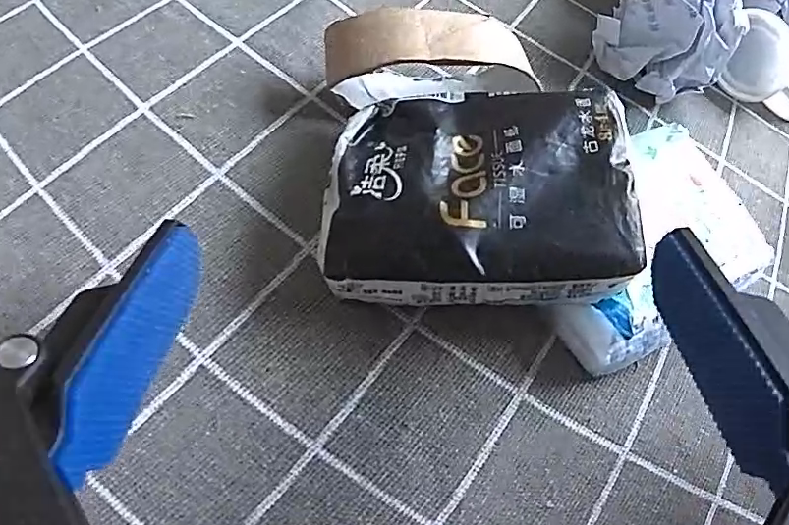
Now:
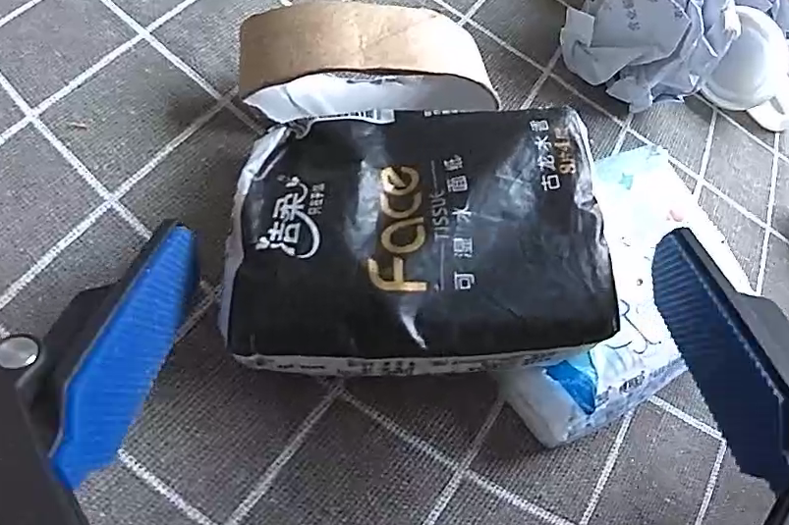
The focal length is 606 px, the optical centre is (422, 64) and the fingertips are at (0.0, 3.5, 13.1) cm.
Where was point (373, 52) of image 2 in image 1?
[438, 47]
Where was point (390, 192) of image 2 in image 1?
[459, 154]
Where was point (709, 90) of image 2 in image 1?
[726, 83]
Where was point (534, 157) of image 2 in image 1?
[577, 127]
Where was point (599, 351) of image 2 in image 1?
[634, 287]
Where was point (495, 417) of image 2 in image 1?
[548, 348]
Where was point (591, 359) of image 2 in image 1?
[626, 293]
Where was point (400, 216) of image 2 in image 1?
[467, 171]
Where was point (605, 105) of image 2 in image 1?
[634, 98]
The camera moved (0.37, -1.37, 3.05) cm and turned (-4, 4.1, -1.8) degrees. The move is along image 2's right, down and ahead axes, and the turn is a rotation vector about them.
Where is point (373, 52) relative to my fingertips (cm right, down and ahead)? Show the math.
In image 1: (438, 47)
Lens distortion: small
With the camera's turn undone = (438, 47) rotated by (4, -4.1, 1.8) degrees = (396, 4)
Parallax in y = 4 − 52 = -48 px
Pixels from centre = 4 − 64 = -60 px
Depth = (focal length × move down − pixels from centre × move ahead) ÷ parallax = (606 × (-1.37) − (-60) × 3.05) ÷ (-48) = (-830.22 − (-183)) ÷ (-48) = -647.22 ÷ (-48) = 13.5 cm
Right of the camera = (x − centre x) × depth ÷ focal length = (373 − 422) × 13.5 ÷ 606 = -1.1 cm
Down from the camera = (y − centre y) × depth ÷ focal length = (52 − 64) × 13.5 ÷ 606 = -0.3 cm
Offset = (right, down, depth) − fingertips = (-1.1, -0.3, 13.5) − (0.0, 3.5, 13.1) = (-1.1, -3.8, 0.4) cm
Between the fingers? no
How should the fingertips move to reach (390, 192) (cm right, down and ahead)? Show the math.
In image 1: (459, 154)
Lens distortion: small
With the camera's turn undone = (459, 154) rotated by (4, -4.1, 1.8) degrees = (413, 111)
Parallax in y = 111 − 192 = -81 px
Pixels from centre = 111 − 64 = 47 px
Depth = (focal length × move down − pixels from centre × move ahead) ÷ parallax = (606 × (-1.37) − 47 × 3.05) ÷ (-81) = (-830.22 − 143.35) ÷ (-81) = -973.57 ÷ (-81) = 12.0 cm
Right of the camera = (x − centre x) × depth ÷ focal length = (390 − 422) × 12.0 ÷ 606 = -0.6 cm
Down from the camera = (y − centre y) × depth ÷ focal length = (192 − 64) × 12.0 ÷ 606 = 2.5 cm
Offset = (right, down, depth) − fingertips = (-0.6, 2.5, 12.0) − (0.0, 3.5, 13.1) = (-0.6, -1.0, -1.1) cm
Between the fingers? maybe
